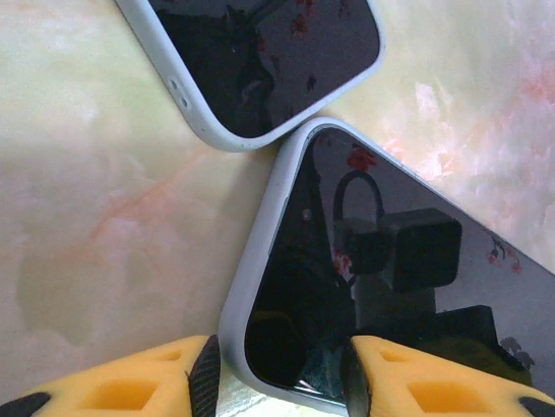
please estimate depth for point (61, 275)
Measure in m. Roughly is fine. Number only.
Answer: 0.08
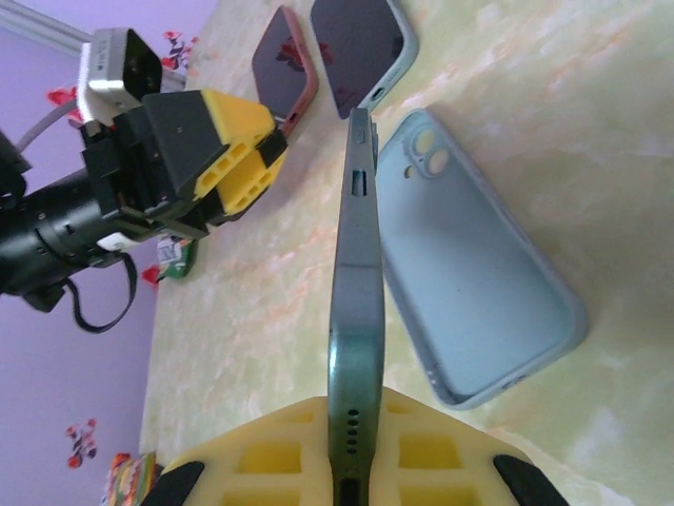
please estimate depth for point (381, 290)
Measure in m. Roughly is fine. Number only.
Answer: 0.06
